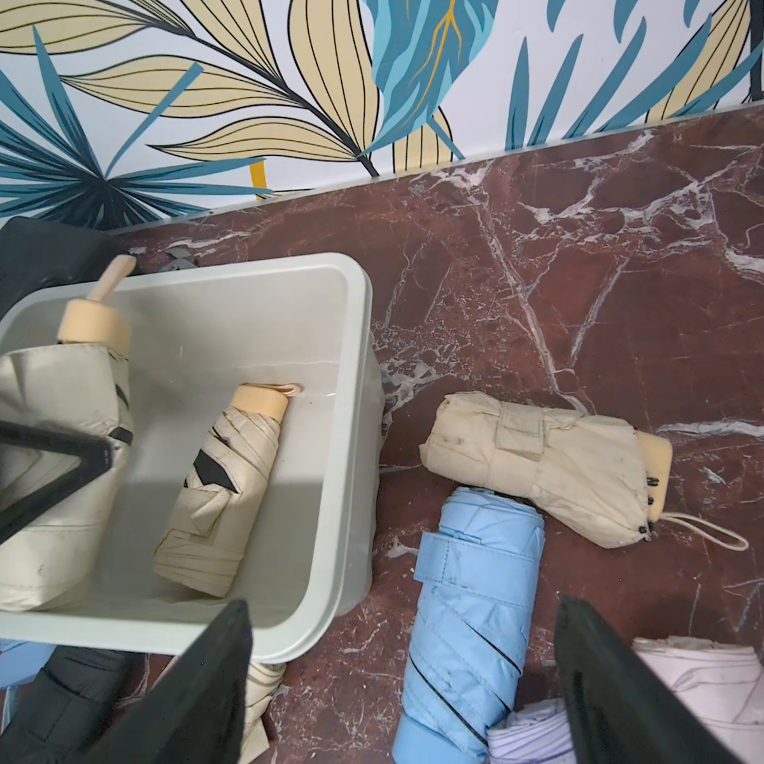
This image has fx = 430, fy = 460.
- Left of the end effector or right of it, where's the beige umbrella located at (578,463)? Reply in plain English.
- Right, as far as I can tell.
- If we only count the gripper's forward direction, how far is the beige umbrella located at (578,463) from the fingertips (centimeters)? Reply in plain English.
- About 16.4 centimetres along the axis.
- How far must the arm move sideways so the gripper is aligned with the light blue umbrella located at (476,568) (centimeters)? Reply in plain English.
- Around 4.5 centimetres right.
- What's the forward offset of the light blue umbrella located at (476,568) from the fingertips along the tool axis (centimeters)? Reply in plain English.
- Something like 13.4 centimetres.
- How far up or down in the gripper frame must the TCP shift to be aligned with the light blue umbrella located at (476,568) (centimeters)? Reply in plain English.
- Move the gripper 14.0 centimetres down.
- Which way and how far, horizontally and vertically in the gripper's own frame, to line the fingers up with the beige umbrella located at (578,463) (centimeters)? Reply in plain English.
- Move the gripper 11.1 centimetres right and 8.3 centimetres down.
